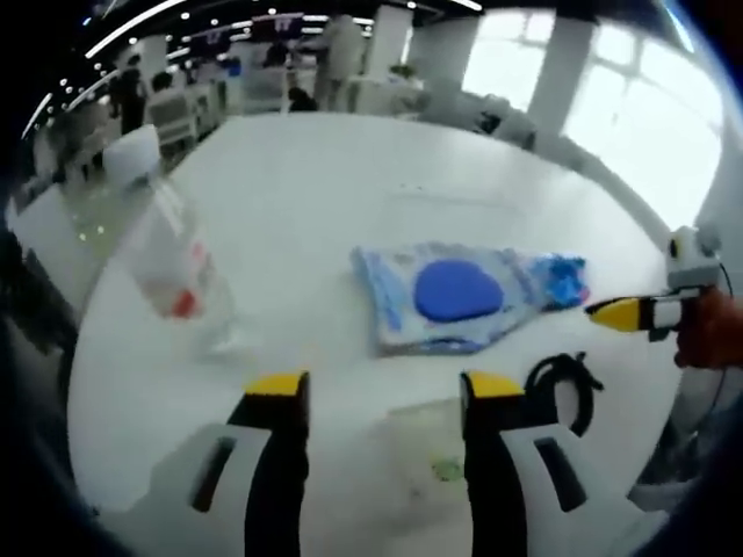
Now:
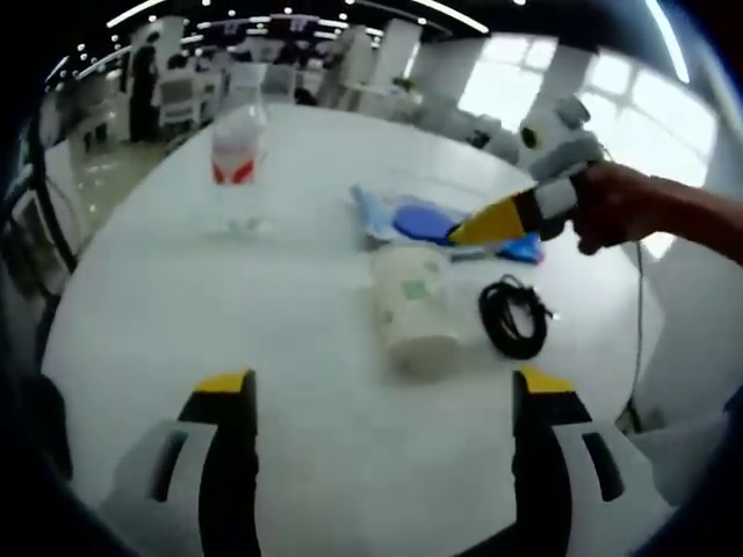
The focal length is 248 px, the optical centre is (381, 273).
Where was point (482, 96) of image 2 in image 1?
[485, 76]
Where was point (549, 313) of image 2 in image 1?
[597, 385]
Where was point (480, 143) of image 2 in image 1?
[490, 126]
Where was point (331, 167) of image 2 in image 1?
[326, 207]
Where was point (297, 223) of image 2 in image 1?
[286, 323]
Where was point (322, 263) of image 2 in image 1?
[324, 392]
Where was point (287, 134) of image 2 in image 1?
[271, 158]
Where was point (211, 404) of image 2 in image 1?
on the gripper
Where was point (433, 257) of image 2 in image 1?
hidden
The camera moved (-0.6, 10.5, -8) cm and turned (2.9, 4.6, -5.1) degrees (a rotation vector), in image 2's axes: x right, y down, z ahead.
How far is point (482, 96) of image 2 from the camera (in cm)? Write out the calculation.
Match in image 1: (485, 76)
Lens distortion: too large to triangulate
Estimated depth ≈ 303.8 cm
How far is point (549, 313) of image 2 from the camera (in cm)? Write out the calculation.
Match in image 1: (597, 385)
Lens distortion: too large to triangulate
Estimated depth ≈ 27.2 cm
